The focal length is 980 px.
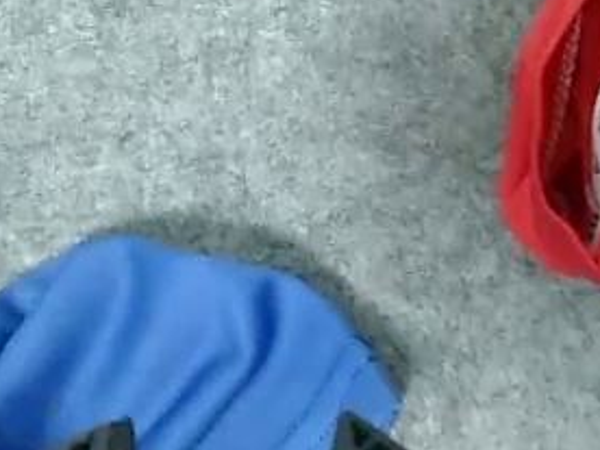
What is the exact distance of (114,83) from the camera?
0.265 m

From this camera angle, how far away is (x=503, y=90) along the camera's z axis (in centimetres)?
24.9

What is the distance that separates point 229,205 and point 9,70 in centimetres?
7.4

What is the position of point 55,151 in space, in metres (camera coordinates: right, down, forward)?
(-0.067, -0.020, 0.265)

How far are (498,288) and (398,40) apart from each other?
0.067 m

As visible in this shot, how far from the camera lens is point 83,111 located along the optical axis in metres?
0.265

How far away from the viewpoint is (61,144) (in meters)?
0.265

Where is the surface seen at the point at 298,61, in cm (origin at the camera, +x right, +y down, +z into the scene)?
(0.0, -4.2, 25.7)

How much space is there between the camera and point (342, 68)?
255mm

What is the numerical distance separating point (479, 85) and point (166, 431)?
11.5 centimetres

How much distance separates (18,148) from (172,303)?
0.067 meters

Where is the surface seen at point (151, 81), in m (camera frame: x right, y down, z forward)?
(-0.040, -0.039, 0.263)

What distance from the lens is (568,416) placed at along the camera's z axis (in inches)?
9.40

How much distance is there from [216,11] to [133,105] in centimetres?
3.3

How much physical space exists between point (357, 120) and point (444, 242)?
0.038m

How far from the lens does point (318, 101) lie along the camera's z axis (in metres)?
0.255

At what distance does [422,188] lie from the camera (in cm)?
24.9

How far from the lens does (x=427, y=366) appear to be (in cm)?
24.4
